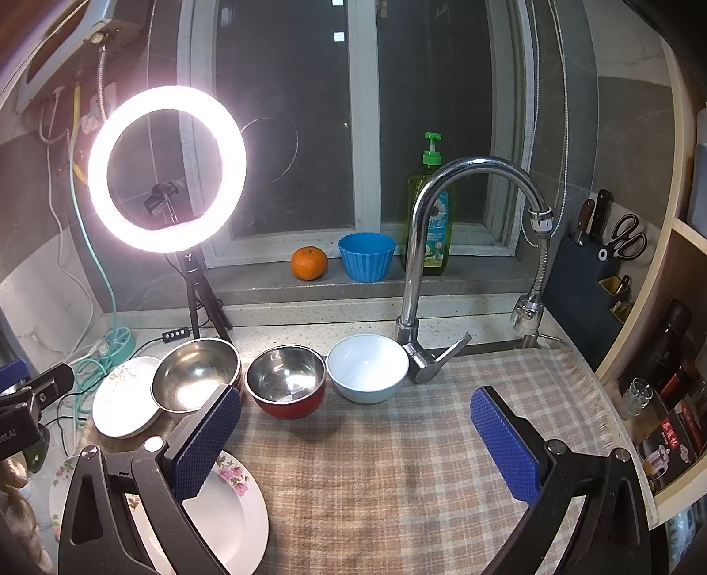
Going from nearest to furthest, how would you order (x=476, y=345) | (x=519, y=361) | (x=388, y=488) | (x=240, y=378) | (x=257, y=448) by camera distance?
(x=388, y=488), (x=257, y=448), (x=240, y=378), (x=519, y=361), (x=476, y=345)

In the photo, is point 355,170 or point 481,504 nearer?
point 481,504

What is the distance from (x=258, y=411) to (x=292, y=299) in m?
0.250

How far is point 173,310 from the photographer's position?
1.747 feet

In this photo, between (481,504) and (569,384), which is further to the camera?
(569,384)

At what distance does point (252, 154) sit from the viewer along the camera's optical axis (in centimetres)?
48.8

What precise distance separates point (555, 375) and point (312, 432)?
0.418 metres

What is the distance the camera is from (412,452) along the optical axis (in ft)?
0.993

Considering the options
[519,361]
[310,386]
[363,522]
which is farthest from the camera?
[519,361]

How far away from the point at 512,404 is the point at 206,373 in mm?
467

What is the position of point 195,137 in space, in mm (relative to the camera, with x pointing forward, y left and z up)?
(427, 346, 366)

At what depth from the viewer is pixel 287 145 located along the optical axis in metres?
0.486

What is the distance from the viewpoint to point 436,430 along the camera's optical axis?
32.7 centimetres

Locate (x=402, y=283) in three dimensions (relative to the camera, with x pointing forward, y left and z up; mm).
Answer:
(536, -93, 48)

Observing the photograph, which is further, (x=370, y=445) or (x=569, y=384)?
(x=569, y=384)

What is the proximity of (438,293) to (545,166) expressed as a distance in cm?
39.8

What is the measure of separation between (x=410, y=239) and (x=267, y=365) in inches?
10.33

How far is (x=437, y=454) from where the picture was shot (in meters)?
0.298

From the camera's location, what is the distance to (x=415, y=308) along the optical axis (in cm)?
37.7

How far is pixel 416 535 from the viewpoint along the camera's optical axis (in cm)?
21.2

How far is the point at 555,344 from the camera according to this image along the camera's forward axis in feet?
1.439

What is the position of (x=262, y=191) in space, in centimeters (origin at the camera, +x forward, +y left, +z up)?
(53.7, 20.5, 25.5)

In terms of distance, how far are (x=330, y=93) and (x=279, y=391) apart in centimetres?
55.9
